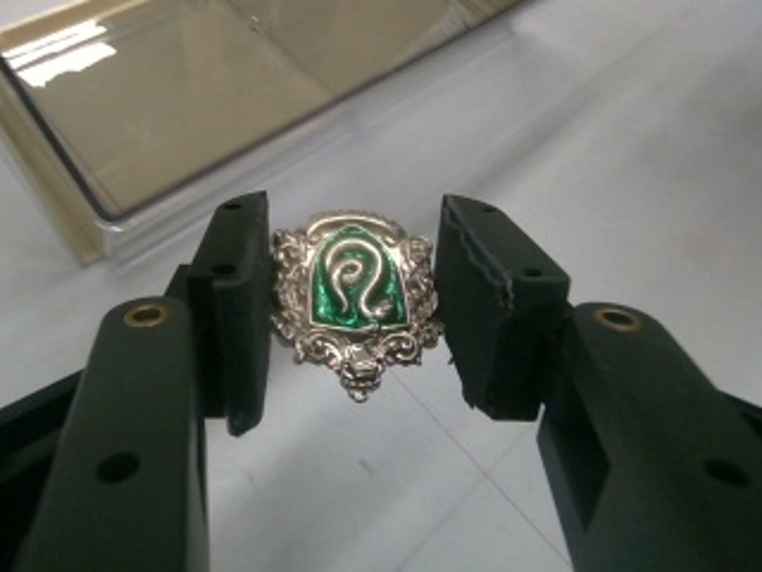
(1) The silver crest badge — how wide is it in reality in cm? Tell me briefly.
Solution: Looks like 2.9 centimetres.
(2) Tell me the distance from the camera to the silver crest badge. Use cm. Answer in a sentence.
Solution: It's roughly 8.7 centimetres from the lens.
